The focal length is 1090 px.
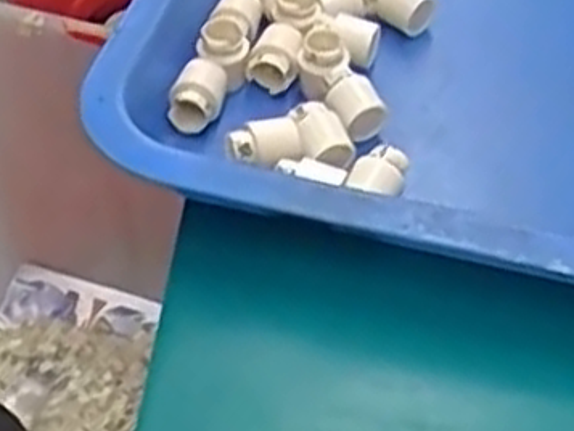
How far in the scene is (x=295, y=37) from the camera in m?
0.466

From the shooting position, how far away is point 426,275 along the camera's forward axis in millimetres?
419

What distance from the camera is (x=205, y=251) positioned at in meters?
0.414

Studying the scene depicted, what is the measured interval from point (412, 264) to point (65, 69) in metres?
0.761

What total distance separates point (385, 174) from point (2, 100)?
832 millimetres

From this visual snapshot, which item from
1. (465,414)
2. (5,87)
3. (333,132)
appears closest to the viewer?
(465,414)

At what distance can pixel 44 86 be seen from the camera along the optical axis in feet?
3.731

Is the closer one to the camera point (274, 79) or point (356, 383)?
point (356, 383)

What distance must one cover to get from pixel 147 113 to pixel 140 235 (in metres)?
0.713

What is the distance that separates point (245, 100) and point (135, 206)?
0.672m

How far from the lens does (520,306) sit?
16.14 inches

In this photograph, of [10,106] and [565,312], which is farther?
[10,106]

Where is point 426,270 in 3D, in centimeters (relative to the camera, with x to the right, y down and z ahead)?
(5.4, 2.1, 41.9)

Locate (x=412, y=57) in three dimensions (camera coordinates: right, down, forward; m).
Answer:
(0.056, -0.071, 0.494)

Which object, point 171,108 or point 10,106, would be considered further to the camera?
point 10,106

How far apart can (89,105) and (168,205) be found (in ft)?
2.232

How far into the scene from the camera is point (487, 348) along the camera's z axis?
401mm

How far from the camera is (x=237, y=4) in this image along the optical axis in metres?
0.490

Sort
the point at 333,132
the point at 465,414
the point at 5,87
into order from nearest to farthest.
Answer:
the point at 465,414
the point at 333,132
the point at 5,87

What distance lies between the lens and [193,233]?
0.420 m

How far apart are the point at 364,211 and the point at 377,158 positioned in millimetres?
45

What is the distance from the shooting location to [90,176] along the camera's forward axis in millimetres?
1147

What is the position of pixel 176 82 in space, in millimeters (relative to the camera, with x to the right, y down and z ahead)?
(-46, -54, 453)
